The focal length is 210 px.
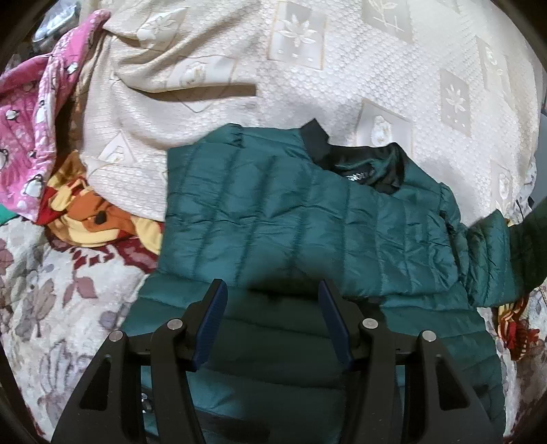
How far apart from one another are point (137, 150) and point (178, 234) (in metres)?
0.232

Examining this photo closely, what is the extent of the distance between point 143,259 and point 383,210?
1.036ft

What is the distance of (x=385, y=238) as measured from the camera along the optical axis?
236mm

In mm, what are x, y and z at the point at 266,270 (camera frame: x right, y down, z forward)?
(-6, 39, 198)

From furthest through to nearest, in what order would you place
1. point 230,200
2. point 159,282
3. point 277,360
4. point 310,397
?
point 230,200
point 159,282
point 277,360
point 310,397

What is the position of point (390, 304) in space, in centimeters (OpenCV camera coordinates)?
(13.0, 8.4, 19.7)

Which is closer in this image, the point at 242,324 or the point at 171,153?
the point at 242,324

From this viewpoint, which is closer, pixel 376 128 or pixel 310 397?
pixel 310 397

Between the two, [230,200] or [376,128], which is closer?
[230,200]

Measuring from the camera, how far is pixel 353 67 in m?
0.233

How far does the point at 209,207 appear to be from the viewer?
0.222m

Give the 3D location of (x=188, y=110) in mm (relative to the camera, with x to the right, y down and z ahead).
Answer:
(-147, -206, 300)

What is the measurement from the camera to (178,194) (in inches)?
8.68

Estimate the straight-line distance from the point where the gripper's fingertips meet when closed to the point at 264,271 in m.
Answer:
0.068

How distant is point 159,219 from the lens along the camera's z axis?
253 mm

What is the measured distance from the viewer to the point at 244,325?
16.2 cm

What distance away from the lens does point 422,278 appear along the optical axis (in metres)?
0.209

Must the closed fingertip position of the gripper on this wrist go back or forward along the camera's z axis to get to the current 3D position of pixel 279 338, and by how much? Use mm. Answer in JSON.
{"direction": "forward", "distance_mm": 26}

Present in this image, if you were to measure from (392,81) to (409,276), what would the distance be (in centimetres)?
31.0

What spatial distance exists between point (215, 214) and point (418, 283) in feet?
0.830

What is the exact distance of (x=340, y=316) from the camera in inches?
3.25

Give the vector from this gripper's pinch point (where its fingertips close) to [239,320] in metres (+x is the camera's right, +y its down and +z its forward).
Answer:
(-0.029, 0.043, 0.035)

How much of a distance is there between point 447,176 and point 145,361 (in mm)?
453

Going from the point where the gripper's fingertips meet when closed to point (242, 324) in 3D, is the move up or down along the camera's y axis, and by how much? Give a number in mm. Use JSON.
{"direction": "down", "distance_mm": 45}

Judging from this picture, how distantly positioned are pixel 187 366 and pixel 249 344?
96 mm

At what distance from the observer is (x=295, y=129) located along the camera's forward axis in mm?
264

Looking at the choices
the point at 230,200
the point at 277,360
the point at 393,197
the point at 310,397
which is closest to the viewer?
the point at 310,397
